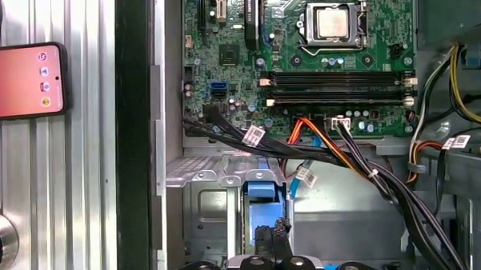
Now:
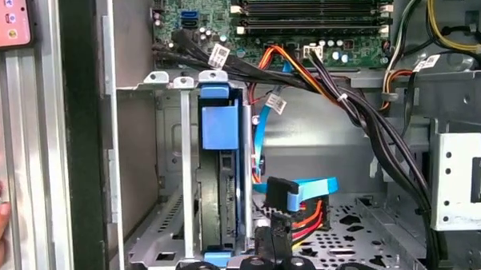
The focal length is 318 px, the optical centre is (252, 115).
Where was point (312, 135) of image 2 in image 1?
[337, 201]
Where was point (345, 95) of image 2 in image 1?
[375, 171]
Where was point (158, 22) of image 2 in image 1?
[188, 93]
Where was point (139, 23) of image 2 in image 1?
[173, 99]
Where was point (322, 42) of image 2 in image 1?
[349, 113]
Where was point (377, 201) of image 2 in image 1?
[405, 269]
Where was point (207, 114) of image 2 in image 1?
[254, 211]
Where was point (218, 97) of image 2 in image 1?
[265, 196]
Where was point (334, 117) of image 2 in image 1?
[360, 185]
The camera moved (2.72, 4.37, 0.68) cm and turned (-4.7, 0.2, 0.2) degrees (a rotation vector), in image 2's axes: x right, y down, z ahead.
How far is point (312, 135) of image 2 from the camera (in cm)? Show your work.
Same point in image 1: (337, 201)
Lens distortion: small
Corrected for the turn = (337, 201) rotated by (4.7, -0.2, -0.2) degrees = (335, 173)
Disparity in y = 173 − 135 = 38 px
Pixels from centre = 173 − 115 = 58 px
Depth = (focal length × move down − pixels from centre × move ahead) ÷ disparity = (318 × 4.37 − 58 × 0.68) ÷ 38 = (1389.66 − 39.44) ÷ 38 = 1350.22 ÷ 38 = 35.5 cm
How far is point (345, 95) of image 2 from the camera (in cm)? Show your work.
Same point in image 1: (375, 171)
Lens distortion: small
Corrected for the turn = (375, 171) rotated by (4.7, -0.2, -0.2) degrees = (373, 144)
Disparity in y = 144 − 95 = 49 px
Pixels from centre = 144 − 115 = 29 px
Depth = (focal length × move down − pixels from centre × move ahead) ÷ disparity = (318 × 4.37 − 29 × 0.68) ÷ 49 = (1389.66 − 19.72) ÷ 49 = 1369.94 ÷ 49 = 28.0 cm
